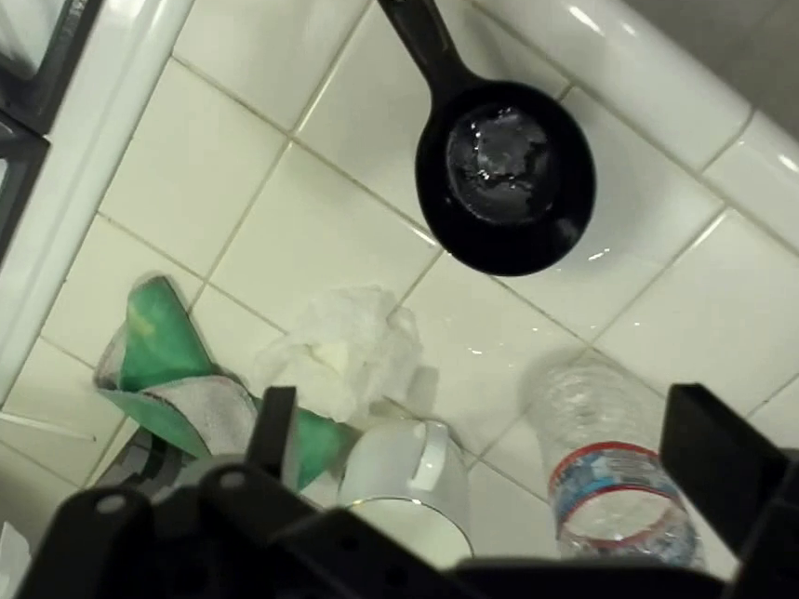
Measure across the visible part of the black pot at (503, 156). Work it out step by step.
True span ≈ 7.0 cm
Opposite edges: (420, 136), (559, 104)
Span in the image = sqrt((559 - 420)^2 + (136 - 104)^2) = 143 px
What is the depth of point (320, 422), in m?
0.477
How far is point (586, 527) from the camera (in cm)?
31.9
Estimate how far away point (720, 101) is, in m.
0.357
